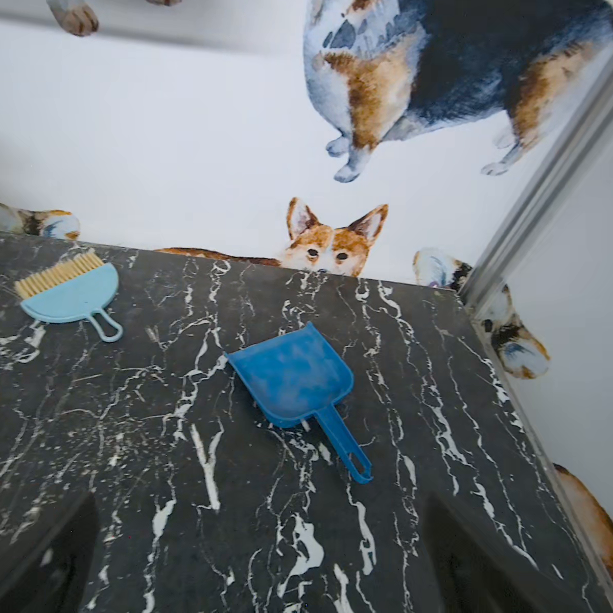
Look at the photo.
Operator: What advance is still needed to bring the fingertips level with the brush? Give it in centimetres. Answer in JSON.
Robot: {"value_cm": 34.4}
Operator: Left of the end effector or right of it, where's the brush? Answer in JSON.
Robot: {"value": "left"}
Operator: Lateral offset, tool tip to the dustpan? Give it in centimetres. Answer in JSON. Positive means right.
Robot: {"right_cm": 3.5}
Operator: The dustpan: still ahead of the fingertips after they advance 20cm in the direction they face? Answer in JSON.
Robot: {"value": true}
